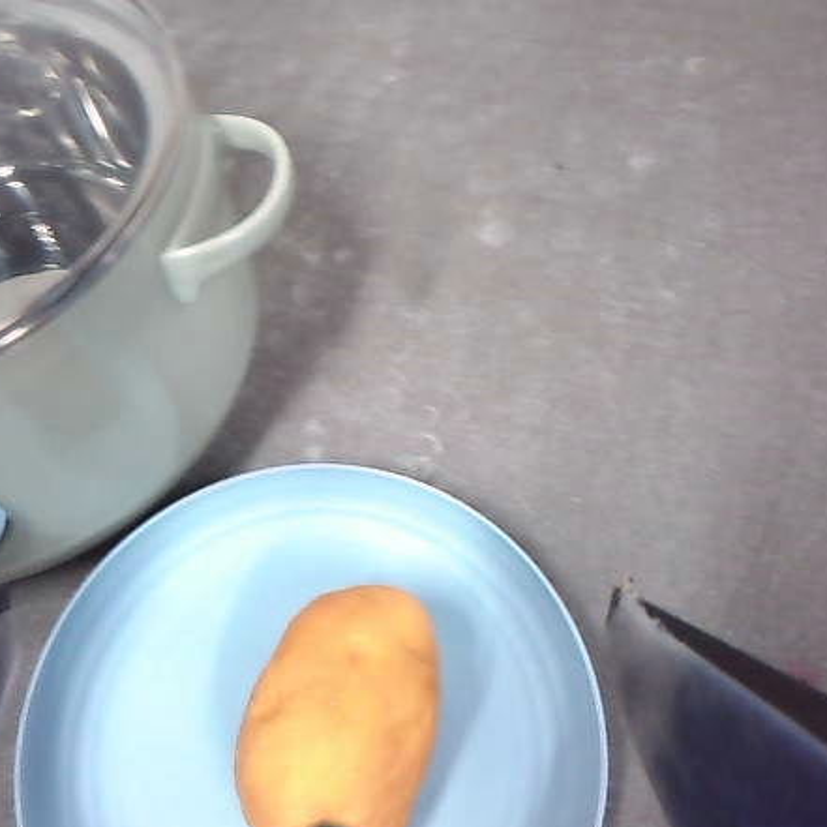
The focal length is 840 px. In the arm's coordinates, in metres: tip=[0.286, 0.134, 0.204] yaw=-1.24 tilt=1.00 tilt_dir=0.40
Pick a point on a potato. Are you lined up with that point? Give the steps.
Potato: pixel (342, 713)
Where the gripper would land if it went straight down: (359, 815)
Gap right in the picture ≈ -0.004 m
Gap up in the picture ≈ 0.026 m
Picture right, in the arm's axes = (cos(yaw), sin(yaw)) = (cos(-1.24), sin(-1.24)) = (0.325, -0.946)
Picture up, in the arm's axes = (-sin(yaw), cos(yaw)) = (0.946, 0.325)
Move = gap right × picture right + gap up × picture up = -0.004 × (0.325, -0.946) + 0.026 × (0.946, 0.325) = (0.023, 0.012) m
New position = tip + move = (0.286, 0.134) + (0.023, 0.012) = (0.309, 0.146) m
Length of the move = √(0.023² + 0.012²) = 0.026 m
Lined up (within 0.02 m)? 0.026 ≥ 0.02, so no
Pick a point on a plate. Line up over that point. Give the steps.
Plate: pixel (149, 676)
Where the gripper would land if it went straight down: (359, 815)
Gap right in the picture ≈ -0.082 m
Gap up in the picture ≈ 0.060 m
Picture right, in the arm's axes = (cos(yaw), sin(yaw)) = (cos(-1.24), sin(-1.24)) = (0.325, -0.946)
Picture up, in the arm's axes = (-sin(yaw), cos(yaw)) = (0.946, 0.325)
Move = gap right × picture right + gap up × picture up = -0.082 × (0.325, -0.946) + 0.060 × (0.946, 0.325) = (0.030, 0.097) m
New position = tip + move = (0.286, 0.134) + (0.030, 0.097) = (0.316, 0.231) m
Length of the move = √(0.030² + 0.097²) = 0.102 m
Lined up before the move (within 0.02 m)? 0.102 ≥ 0.02, so no
